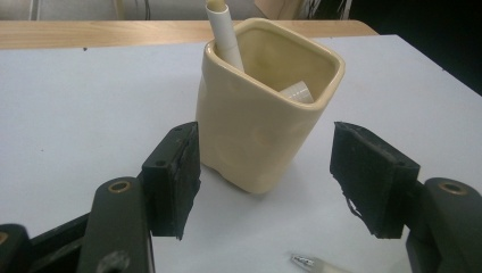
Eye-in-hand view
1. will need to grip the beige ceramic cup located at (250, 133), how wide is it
Close to 7.6cm.
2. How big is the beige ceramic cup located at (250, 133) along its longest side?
I'd guess 12.5cm.
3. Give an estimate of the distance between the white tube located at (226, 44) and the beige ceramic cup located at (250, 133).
I get 5.6cm.
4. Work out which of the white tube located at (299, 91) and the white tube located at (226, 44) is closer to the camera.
The white tube located at (226, 44) is in front.
